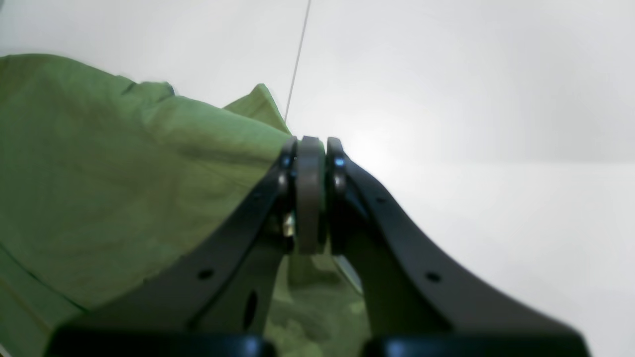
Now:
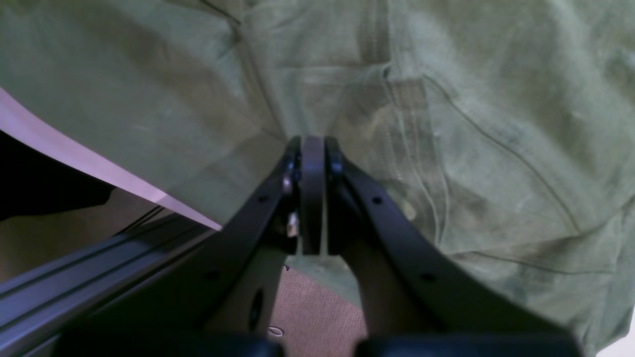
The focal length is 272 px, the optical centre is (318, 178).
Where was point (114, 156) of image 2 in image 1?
out of view
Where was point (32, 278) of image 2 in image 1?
out of view
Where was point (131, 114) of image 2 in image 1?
out of view
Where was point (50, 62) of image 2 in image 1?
out of view
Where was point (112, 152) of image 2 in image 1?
out of view
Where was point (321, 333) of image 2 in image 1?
out of view
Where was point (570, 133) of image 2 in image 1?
out of view
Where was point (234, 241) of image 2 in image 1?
on the gripper
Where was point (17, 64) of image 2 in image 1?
out of view
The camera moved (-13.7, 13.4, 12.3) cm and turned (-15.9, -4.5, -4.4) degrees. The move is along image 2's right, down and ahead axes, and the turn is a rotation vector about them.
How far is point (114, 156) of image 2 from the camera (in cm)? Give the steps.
Match in image 1: out of view, so can't triangulate
Estimated depth ≈ 21.0 cm
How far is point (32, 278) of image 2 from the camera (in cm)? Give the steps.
Match in image 1: out of view, so can't triangulate
Estimated depth ≈ 21.1 cm
